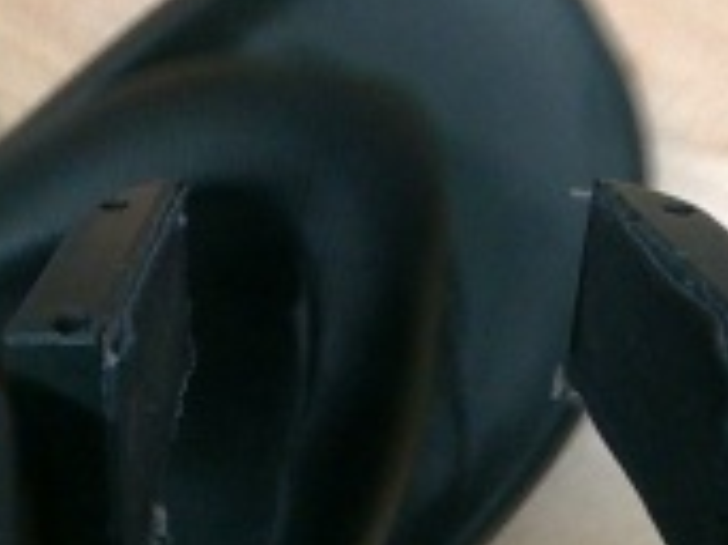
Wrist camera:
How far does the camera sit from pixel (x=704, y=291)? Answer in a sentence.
It's 8.0 cm away.
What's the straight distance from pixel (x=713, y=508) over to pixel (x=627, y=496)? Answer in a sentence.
The distance is about 12.6 cm.
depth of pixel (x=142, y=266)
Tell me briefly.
Estimated at 8.3 cm.
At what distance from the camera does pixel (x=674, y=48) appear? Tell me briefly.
Maybe 22.1 cm.
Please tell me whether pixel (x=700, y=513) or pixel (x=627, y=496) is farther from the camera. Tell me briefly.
Pixel (x=627, y=496), I'd say.
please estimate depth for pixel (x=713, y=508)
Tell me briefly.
Somewhere near 7.7 cm.
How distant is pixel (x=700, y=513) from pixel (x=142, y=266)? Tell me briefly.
Somewhere around 5.2 cm.
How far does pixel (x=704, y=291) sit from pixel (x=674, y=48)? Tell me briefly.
15.7 cm or so.
